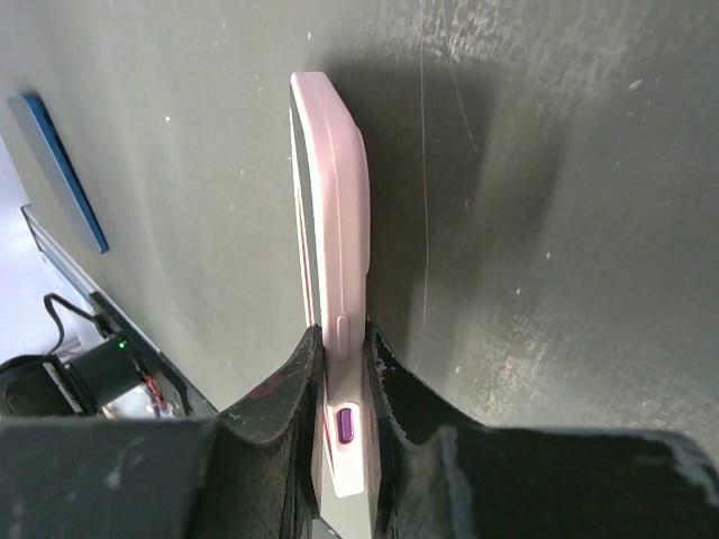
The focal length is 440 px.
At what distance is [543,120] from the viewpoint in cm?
11.0

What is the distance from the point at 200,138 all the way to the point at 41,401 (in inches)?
13.94

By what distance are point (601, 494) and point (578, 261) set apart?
0.100m

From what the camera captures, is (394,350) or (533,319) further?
(394,350)

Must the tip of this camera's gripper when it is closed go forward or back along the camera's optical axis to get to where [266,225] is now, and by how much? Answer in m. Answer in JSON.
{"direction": "forward", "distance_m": 0.067}

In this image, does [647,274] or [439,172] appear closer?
[647,274]

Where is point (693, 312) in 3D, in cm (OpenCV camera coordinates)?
(8.2, 1.0, 10.6)

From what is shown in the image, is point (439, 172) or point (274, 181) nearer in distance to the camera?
point (439, 172)

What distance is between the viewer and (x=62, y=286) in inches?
27.05

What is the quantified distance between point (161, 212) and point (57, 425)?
0.952 feet

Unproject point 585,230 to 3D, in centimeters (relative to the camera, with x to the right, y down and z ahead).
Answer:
(5.9, -1.1, 11.5)

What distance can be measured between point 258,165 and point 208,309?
0.506 ft

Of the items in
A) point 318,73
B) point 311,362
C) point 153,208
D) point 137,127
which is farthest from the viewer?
point 153,208

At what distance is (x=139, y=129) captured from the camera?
0.860 feet

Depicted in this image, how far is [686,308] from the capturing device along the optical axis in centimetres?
10.7

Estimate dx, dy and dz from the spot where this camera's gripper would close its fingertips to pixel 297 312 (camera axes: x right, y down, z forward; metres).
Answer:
(-0.029, 0.001, 0.085)

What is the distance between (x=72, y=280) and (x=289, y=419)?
666mm

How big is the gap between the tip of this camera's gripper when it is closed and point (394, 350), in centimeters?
4.9

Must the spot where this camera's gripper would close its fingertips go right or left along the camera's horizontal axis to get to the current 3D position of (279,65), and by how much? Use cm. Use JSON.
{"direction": "left", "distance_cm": 2.6}

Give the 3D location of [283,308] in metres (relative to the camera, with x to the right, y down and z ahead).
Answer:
(-0.042, 0.019, 0.242)

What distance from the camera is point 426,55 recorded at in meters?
0.122

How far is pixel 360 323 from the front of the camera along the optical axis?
127 mm

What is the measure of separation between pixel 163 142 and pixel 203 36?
0.276 ft

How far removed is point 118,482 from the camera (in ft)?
0.102

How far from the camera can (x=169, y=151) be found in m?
0.249

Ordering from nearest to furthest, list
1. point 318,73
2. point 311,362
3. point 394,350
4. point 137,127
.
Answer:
point 311,362
point 318,73
point 394,350
point 137,127

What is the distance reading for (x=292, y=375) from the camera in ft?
0.323
